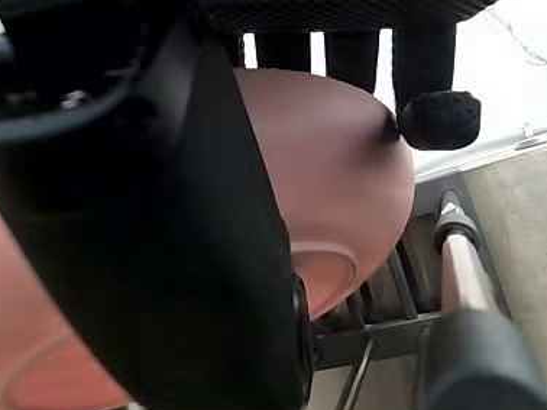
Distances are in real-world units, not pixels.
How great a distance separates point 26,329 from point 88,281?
0.140ft

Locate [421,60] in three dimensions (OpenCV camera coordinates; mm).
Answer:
(39, -38, 109)

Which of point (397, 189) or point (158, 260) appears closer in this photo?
point (158, 260)

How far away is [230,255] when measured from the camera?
0.061 meters

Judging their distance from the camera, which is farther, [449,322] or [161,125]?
[449,322]

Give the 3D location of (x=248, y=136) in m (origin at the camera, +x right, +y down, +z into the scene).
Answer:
(-0.004, -0.010, 0.066)

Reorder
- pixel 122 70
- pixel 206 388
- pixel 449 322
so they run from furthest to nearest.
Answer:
pixel 449 322
pixel 206 388
pixel 122 70

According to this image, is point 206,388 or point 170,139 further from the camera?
point 206,388

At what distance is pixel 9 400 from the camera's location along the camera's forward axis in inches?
3.99

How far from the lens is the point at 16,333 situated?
0.290 feet

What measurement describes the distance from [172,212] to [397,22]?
0.054m

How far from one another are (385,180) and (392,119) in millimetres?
18

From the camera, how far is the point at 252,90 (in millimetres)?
101

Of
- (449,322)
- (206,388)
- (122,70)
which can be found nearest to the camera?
(122,70)

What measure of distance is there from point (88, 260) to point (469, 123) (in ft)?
0.319

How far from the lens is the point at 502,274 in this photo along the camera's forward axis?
19.5 cm

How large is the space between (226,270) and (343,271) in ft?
0.293

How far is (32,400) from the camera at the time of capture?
105 millimetres

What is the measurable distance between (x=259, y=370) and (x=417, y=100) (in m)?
0.077

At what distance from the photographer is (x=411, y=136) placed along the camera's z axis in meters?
0.115

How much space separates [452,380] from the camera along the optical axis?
8.1 centimetres

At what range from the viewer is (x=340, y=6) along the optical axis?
72mm

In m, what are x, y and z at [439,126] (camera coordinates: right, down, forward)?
(0.043, -0.020, 0.110)
